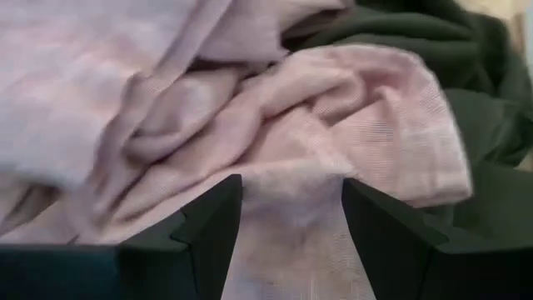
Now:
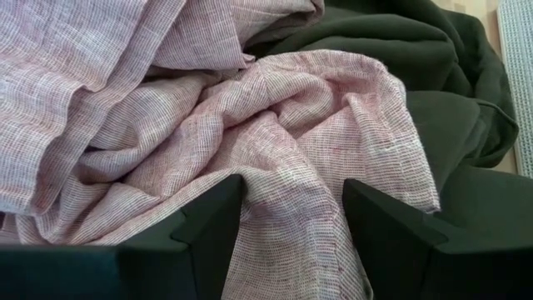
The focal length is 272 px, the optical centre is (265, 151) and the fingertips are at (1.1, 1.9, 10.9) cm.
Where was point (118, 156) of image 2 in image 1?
[158, 140]
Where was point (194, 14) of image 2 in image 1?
[238, 10]
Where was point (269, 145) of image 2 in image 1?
[302, 135]
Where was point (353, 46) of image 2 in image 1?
[380, 43]
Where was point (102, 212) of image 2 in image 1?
[143, 193]
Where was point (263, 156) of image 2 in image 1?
[297, 145]
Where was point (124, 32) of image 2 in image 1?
[174, 25]
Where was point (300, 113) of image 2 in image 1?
[332, 107]
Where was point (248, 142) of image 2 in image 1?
[282, 132]
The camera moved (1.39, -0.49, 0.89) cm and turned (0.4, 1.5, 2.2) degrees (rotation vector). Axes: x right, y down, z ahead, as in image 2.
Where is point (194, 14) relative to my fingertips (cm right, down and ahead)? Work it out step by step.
In image 1: (238, 10)
Lens distortion: small
Corrected for the turn = (238, 10) rotated by (-0.4, -1.5, -2.2) degrees = (226, 13)
Parallax in x = 226 - 194 = 32 px
Pixels from centre = 226 - 265 = -39 px
Depth = (focal length · move right - pixels from centre · move ahead) / parallax = (272 · 1.39 - (-39) · 0.89) / 32 = (378.08 - (-34.71)) / 32 = 412.79 / 32 = 12.9 cm
Right of the camera = (x - centre x) · depth / focal length = (194 - 265) · 12.9 / 272 = -3.4 cm
Down from the camera = (y - centre y) · depth / focal length = (14 - 151) · 12.9 / 272 = -6.5 cm
From the fingertips = (right, down, depth) - fingertips = (-3.4, -6.5, 12.9) - (1.1, 1.9, 10.9) = (-4.5, -8.4, 2.0) cm
Would closing now pinch that exact spot? no
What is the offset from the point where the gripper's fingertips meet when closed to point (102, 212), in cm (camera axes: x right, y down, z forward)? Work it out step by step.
In image 1: (143, 193)
Lens distortion: small
Corrected for the turn = (143, 193) rotated by (-0.4, -1.5, -2.2) degrees = (136, 200)
Parallax in x = 136 - 102 = 34 px
Pixels from centre = 136 - 265 = -129 px
Depth = (focal length · move right - pixels from centre · move ahead) / parallax = (272 · 1.39 - (-129) · 0.89) / 34 = (378.08 - (-114.81)) / 34 = 492.89 / 34 = 14.5 cm
Right of the camera = (x - centre x) · depth / focal length = (102 - 265) · 14.5 / 272 = -8.7 cm
Down from the camera = (y - centre y) · depth / focal length = (212 - 151) · 14.5 / 272 = 3.3 cm
From the fingertips = (right, down, depth) - fingertips = (-8.7, 3.3, 14.5) - (1.1, 1.9, 10.9) = (-9.8, 1.4, 3.6) cm
Would closing now pinch that exact spot? no
